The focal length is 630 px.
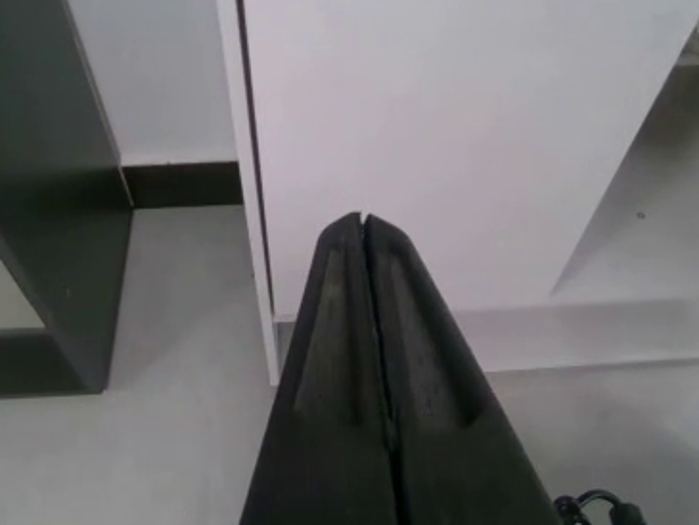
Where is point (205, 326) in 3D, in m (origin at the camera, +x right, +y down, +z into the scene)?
(-0.171, 0.077, 0.735)

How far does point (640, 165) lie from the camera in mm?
700

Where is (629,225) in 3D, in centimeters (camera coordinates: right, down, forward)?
(28.4, -3.8, 65.4)

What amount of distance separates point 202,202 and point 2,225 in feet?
1.27

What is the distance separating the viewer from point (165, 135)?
76.0cm

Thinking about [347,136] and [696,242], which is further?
[696,242]

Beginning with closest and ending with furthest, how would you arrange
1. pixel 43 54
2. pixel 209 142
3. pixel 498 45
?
1. pixel 498 45
2. pixel 43 54
3. pixel 209 142

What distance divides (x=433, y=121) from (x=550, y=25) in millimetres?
89

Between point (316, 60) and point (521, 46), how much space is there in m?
0.12

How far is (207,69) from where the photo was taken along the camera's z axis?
0.69 m

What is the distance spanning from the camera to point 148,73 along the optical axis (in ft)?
2.27

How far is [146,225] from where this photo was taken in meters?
0.82

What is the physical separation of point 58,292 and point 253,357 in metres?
0.23

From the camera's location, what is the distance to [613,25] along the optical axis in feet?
1.23

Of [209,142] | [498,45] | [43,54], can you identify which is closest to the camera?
[498,45]

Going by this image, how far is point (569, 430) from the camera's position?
683mm

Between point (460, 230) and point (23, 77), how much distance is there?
385 mm

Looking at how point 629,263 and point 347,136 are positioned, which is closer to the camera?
point 347,136

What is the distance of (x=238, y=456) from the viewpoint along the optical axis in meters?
0.65

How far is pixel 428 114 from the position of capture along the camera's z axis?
0.41 m

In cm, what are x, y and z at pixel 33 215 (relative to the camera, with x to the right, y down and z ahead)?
(-27.1, -4.0, 51.9)

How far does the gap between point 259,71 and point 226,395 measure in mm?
420

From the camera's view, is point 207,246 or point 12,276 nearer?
point 12,276
